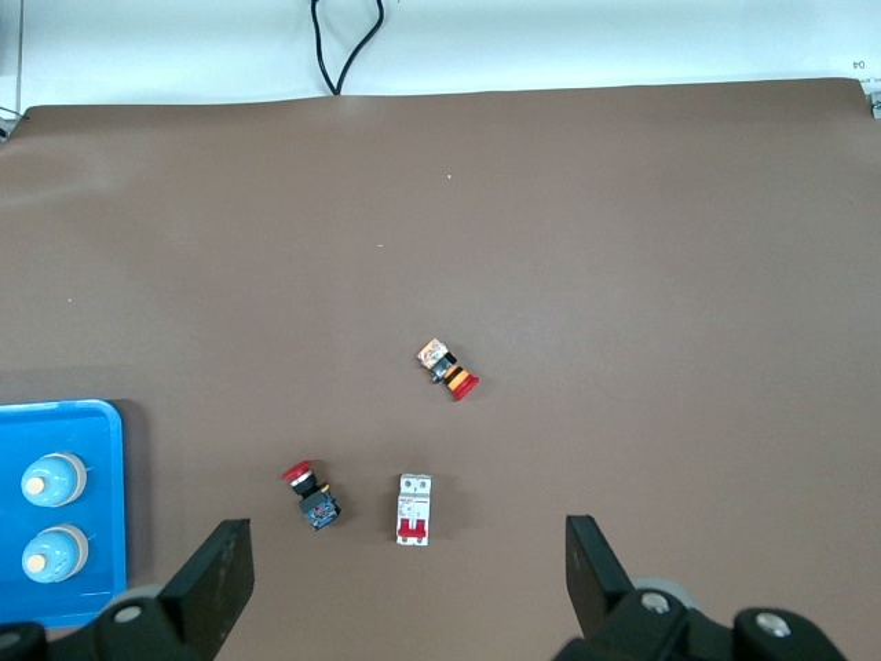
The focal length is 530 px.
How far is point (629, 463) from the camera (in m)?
0.67
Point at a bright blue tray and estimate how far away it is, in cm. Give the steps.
Location: (84, 427)
Opposite edges: (63, 401), (63, 625)
Span in pixels = 625 - 401 = 224 px
Actual span: about 26.2 cm
Depth = focal length * actual span / span in pixels = 530 * 26.2 / 224 = 62.0 cm
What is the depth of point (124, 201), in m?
0.69
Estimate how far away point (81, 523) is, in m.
0.65
